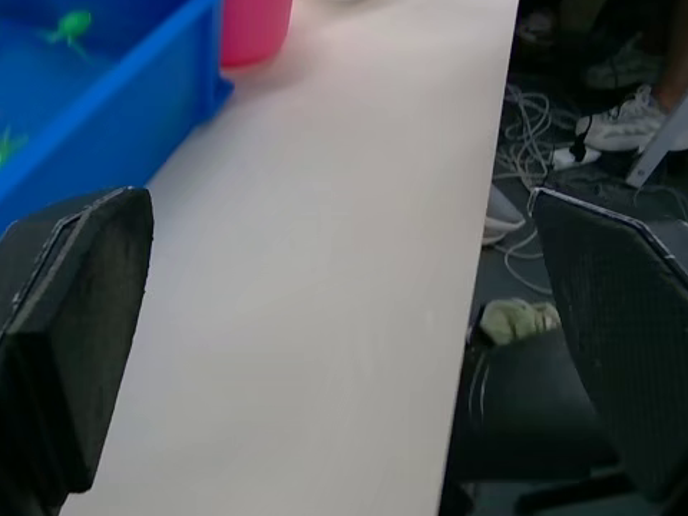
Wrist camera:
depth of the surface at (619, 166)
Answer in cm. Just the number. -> 136.7
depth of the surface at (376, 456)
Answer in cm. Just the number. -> 22.1
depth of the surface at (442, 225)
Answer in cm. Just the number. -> 30.5
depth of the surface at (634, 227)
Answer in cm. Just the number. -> 7.4
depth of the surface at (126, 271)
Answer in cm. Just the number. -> 8.1
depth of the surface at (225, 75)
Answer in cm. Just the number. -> 36.4
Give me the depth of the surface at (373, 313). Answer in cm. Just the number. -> 25.6
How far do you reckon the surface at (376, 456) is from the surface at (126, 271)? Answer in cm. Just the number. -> 16.5
